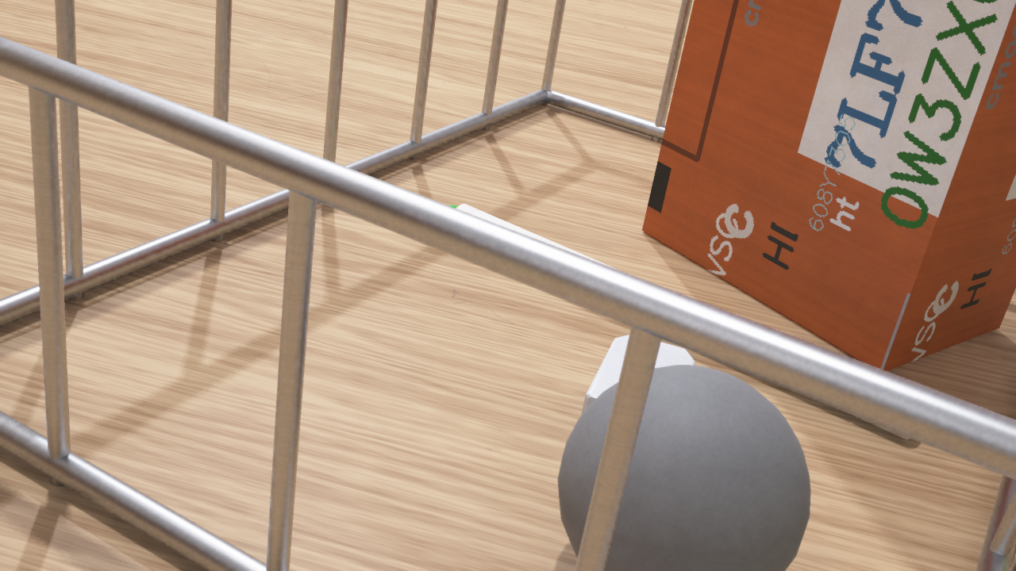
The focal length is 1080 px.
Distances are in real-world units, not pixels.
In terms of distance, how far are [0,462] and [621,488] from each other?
0.414 feet

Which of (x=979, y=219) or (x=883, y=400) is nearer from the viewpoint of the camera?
(x=883, y=400)

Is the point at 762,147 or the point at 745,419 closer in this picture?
the point at 745,419

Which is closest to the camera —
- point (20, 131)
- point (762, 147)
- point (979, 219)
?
point (979, 219)

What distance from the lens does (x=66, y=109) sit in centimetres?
23.2

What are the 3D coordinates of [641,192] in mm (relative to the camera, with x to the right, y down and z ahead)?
(46, -32, 370)

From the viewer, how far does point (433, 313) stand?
0.273 m

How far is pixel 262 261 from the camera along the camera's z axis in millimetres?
284

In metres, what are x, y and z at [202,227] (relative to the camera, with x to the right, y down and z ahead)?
(-0.080, -0.015, 0.283)

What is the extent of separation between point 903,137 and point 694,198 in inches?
2.78

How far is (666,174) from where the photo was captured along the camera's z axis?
0.326 metres

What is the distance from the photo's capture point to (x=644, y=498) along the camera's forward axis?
6.61 inches

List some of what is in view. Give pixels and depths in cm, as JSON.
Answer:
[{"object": "ball", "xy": [694, 478], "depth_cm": 16.6}]

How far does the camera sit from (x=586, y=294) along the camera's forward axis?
124 mm

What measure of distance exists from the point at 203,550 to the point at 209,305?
0.304 feet

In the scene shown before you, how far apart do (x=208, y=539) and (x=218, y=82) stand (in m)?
0.131

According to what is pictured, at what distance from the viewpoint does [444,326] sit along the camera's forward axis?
10.57 inches

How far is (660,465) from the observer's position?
0.551 feet
